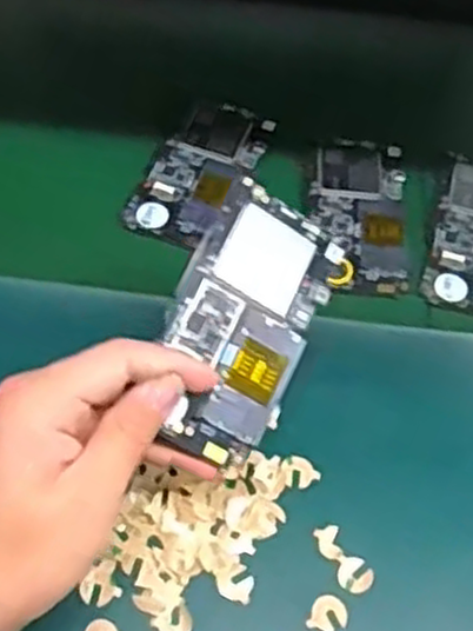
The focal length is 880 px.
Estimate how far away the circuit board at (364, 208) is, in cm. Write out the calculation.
Edges: (356, 141), (361, 294)
Physical span ≈ 9.9 cm
Span in the image = √((361 - 356)² + (294 - 141)²) = 153 px
Depth = focal length × physical span / span in the image = 880 × 9.9 / 153 = 56.9 cm
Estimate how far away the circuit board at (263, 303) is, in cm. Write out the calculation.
Edges: (290, 207), (184, 453)
Physical span ≈ 12.5 cm
Span in the image = √((290 - 184)² + (453 - 207)²) = 268 px
Depth = focal length × physical span / span in the image = 880 × 12.5 / 268 = 41.0 cm
